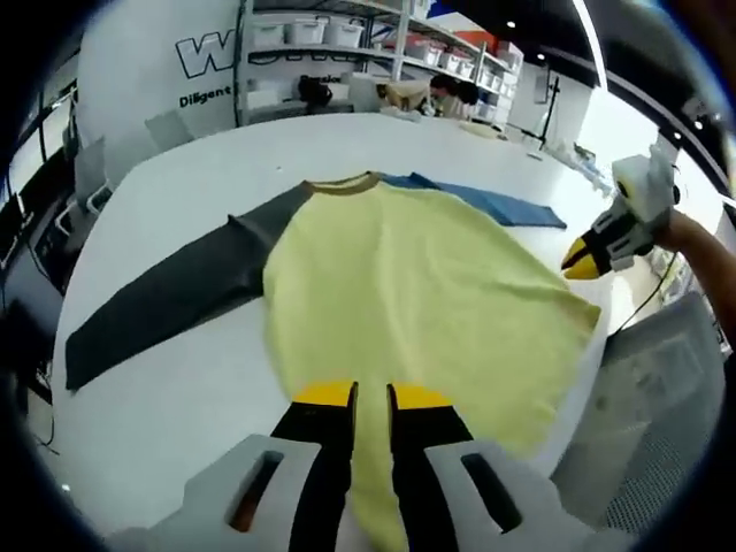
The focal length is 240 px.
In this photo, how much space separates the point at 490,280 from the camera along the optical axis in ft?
0.839

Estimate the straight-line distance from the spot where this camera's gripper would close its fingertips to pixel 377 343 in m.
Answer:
0.064

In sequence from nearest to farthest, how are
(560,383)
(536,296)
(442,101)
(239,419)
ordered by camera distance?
(239,419)
(560,383)
(536,296)
(442,101)

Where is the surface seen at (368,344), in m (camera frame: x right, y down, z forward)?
(-0.004, 0.054, 0.186)

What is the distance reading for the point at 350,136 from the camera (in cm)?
62.3

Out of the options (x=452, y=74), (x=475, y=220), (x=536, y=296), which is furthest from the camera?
(x=452, y=74)

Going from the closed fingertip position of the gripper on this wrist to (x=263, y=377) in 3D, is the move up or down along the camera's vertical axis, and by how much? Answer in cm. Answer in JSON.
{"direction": "down", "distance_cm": 2.6}

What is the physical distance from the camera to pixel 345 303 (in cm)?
21.2

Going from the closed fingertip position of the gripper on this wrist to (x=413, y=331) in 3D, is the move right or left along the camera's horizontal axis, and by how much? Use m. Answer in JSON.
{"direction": "right", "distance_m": 0.036}

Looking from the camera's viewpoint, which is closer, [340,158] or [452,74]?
[340,158]

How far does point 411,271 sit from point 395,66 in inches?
100.94

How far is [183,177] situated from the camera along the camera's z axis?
1.282ft

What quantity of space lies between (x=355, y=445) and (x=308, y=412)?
0.090 metres

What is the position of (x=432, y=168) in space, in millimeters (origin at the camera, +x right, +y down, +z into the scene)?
(131, -236, 495)

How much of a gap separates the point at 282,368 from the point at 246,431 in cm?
5.7

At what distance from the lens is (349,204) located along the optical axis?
0.327 metres

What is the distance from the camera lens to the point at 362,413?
5.83 inches

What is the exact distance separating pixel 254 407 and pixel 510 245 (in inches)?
13.81

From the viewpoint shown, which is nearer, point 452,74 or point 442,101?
point 442,101

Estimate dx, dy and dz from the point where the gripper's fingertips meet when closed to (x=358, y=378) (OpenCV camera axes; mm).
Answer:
(-9, 25, 41)

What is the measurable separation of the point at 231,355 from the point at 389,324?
134 millimetres

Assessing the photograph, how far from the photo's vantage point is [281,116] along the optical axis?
1.805 metres

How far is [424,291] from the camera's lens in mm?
234

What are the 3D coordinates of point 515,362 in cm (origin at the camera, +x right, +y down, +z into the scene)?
(13.0, 8.0, 18.6)

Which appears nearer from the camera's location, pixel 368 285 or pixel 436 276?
pixel 368 285

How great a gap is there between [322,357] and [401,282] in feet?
0.351

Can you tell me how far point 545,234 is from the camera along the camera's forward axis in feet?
1.214
